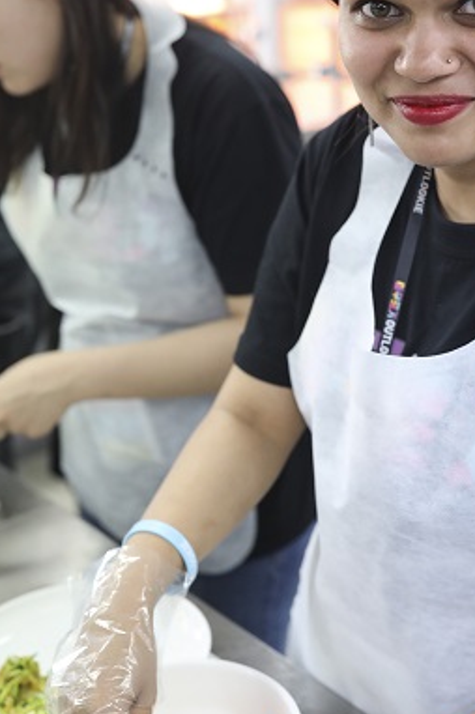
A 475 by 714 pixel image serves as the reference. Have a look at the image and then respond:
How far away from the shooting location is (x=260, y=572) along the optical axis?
167 cm

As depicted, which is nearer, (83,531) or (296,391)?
(296,391)

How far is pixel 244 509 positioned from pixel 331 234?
329 mm

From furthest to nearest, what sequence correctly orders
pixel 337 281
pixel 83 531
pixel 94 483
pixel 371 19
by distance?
pixel 94 483 → pixel 83 531 → pixel 337 281 → pixel 371 19

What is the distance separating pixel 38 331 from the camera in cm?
296

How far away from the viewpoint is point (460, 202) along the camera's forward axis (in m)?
1.00

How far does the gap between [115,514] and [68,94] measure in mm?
667

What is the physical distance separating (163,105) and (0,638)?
74 cm

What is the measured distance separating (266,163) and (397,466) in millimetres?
606

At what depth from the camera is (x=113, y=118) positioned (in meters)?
1.54

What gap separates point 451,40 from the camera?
81 cm

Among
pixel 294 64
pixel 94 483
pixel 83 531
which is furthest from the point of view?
pixel 294 64

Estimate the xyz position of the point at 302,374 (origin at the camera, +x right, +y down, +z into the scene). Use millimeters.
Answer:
(68, 19, 1139)

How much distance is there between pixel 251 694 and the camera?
1050 millimetres

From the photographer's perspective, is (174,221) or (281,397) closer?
(281,397)

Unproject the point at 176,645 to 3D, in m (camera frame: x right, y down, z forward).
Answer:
(-0.06, 0.31, 1.18)

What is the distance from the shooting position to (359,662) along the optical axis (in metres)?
1.13

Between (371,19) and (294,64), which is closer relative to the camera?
(371,19)

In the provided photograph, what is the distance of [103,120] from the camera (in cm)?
153

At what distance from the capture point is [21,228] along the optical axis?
174 cm

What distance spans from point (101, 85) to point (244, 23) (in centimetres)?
517

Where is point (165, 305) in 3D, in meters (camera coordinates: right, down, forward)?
(-0.11, -0.08, 1.61)

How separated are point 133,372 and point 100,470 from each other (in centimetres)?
29
